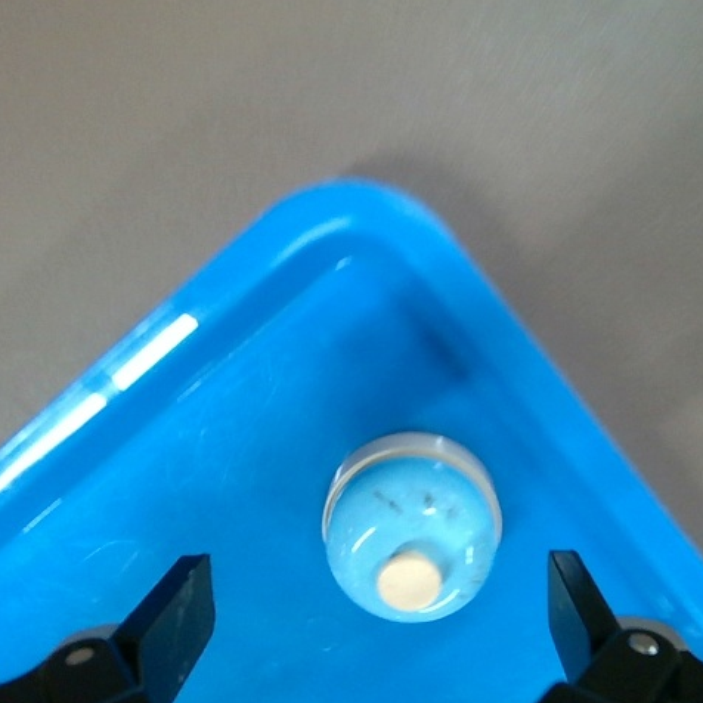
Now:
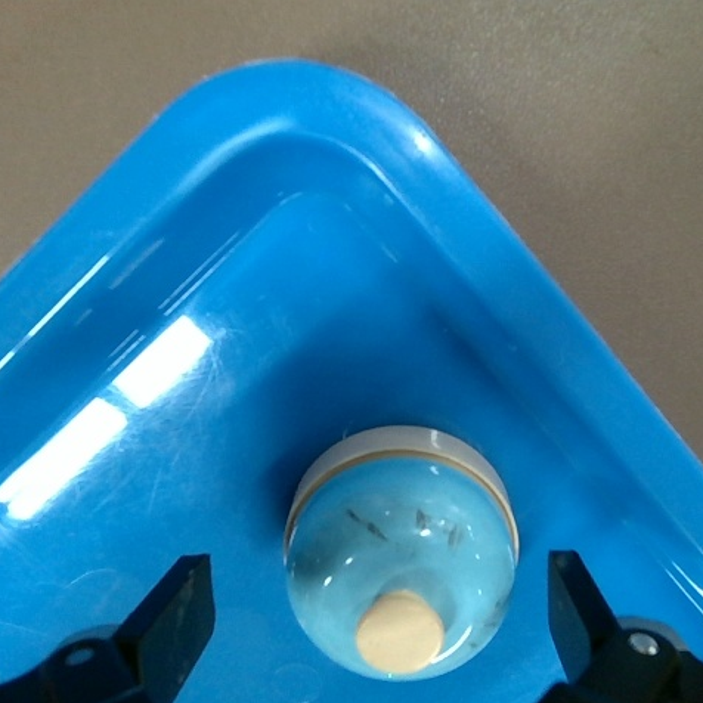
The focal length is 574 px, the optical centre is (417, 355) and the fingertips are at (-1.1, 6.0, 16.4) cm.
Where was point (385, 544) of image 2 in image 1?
[400, 518]
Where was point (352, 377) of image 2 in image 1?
[379, 394]
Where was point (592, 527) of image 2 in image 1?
[559, 516]
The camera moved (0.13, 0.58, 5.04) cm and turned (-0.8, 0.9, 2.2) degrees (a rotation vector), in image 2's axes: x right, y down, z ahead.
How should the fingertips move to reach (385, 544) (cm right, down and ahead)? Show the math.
Match in image 1: (400, 518)
Lens distortion: small
Corrected for the turn = (400, 518) rotated by (0.8, -0.9, -2.2) degrees = (397, 510)
Parallax in y = 510 - 544 = -34 px
Pixels from centre = 510 - 355 = 155 px
Depth = (focal length · move down - pixels from centre · move ahead) / parallax = (574 · 0.58 - 155 · 5.04) / (-34) = (332.92 - 781.2) / (-34) = -448.28 / (-34) = 13.2 cm
Right of the camera = (x - centre x) · depth / focal length = (385 - 417) · 13.2 / 574 = -0.7 cm
Down from the camera = (y - centre y) · depth / focal length = (544 - 355) · 13.2 / 574 = 4.3 cm
From the fingertips = (right, down, depth) - fingertips = (-0.7, 4.3, 13.2) - (-1.1, 6.0, 16.4) = (0.4, -1.7, -3.2) cm
If I closed now, would that point be between the fingertips? no
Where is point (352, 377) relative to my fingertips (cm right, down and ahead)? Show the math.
Match in image 1: (379, 394)
Lens distortion: small
Corrected for the turn = (379, 394) rotated by (0.8, -0.9, -2.2) degrees = (371, 388)
Parallax in x = 371 - 352 = 19 px
Pixels from centre = 371 - 417 = -46 px
Depth = (focal length · move right - pixels from centre · move ahead) / parallax = (574 · 0.13 - (-46) · 5.04) / 19 = (74.62 - (-231.84)) / 19 = 306.46 / 19 = 16.1 cm
Right of the camera = (x - centre x) · depth / focal length = (352 - 417) · 16.1 / 574 = -1.8 cm
Down from the camera = (y - centre y) · depth / focal length = (377 - 355) · 16.1 / 574 = 0.6 cm
From the fingertips = (right, down, depth) - fingertips = (-1.8, 0.6, 16.1) - (-1.1, 6.0, 16.4) = (-0.7, -5.4, -0.3) cm
If I closed now, would that point be between the fingertips? no
